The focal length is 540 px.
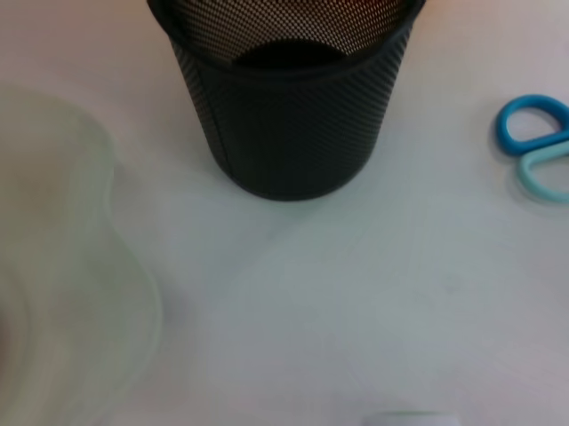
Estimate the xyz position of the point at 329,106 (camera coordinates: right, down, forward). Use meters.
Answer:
(0.015, -0.033, 0.164)

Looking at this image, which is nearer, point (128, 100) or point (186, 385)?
point (186, 385)

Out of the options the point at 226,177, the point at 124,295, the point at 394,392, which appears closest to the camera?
the point at 124,295

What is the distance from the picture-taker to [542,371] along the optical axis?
0.696ft

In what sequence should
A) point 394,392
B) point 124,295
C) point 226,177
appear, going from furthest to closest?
point 226,177 → point 394,392 → point 124,295

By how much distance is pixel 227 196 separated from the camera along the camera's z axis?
24.0cm

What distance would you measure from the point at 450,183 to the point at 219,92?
4.78 inches

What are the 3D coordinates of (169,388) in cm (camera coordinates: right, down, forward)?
(-4.3, 6.9, 21.6)

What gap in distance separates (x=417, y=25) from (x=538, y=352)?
158mm

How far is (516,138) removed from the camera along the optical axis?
0.795 feet

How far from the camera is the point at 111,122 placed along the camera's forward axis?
0.25 meters

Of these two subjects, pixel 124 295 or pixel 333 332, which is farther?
pixel 333 332

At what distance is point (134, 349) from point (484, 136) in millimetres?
173

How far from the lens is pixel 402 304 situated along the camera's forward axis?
0.22m

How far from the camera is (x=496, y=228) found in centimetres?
23.0

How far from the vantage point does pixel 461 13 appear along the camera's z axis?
0.865ft

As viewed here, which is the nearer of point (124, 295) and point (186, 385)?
point (124, 295)

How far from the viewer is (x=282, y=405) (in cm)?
21.2

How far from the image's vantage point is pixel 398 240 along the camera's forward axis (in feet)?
0.76

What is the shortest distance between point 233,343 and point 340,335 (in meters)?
0.04

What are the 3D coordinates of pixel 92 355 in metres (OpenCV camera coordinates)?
(-0.071, 0.054, 0.210)

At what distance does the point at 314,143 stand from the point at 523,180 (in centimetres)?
10.3

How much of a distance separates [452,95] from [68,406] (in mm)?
209
